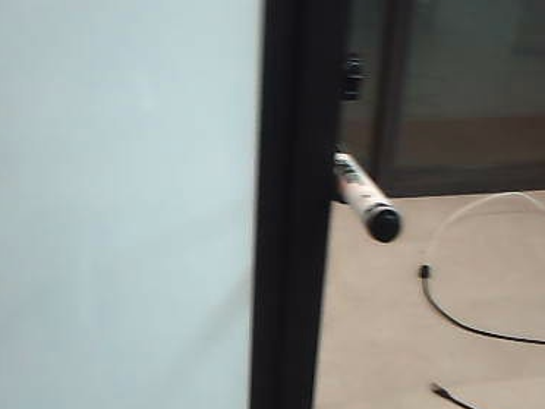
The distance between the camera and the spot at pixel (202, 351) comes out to 14.1 inches.
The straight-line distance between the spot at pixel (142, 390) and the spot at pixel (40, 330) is 2.5 inches.
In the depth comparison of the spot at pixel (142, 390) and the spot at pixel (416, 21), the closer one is the spot at pixel (142, 390).
